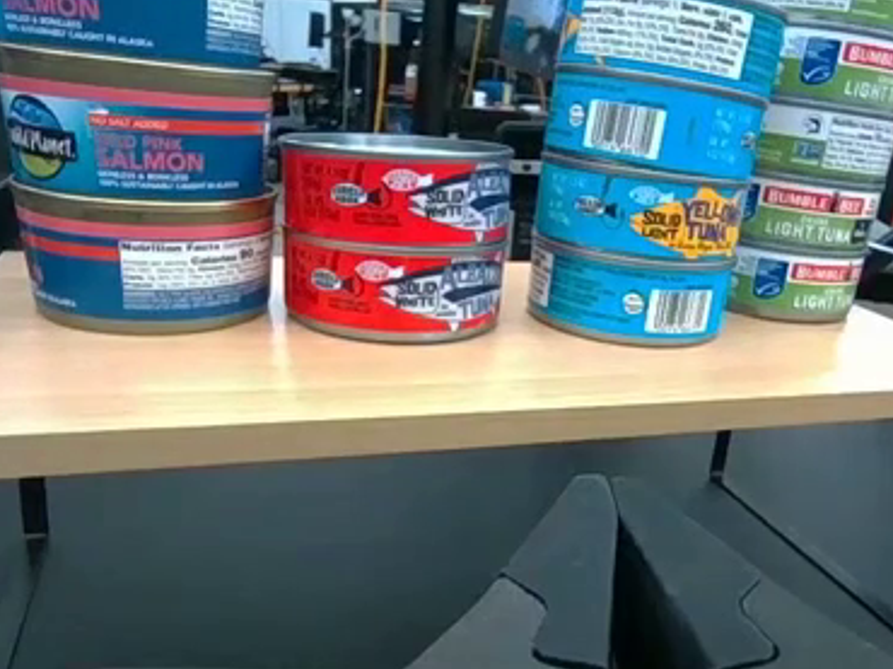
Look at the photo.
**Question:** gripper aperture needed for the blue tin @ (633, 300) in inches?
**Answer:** 1.3 inches

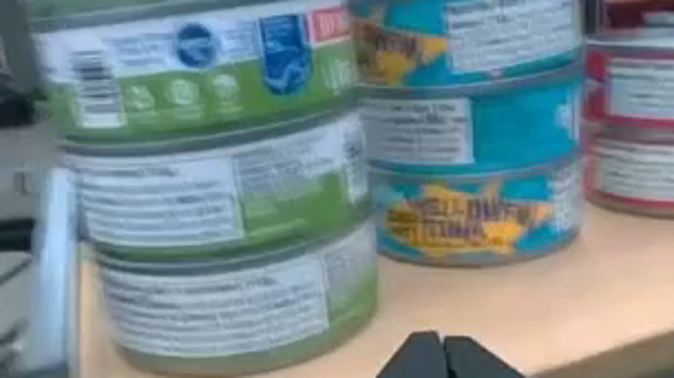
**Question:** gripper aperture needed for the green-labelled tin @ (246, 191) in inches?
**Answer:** 1.2 inches

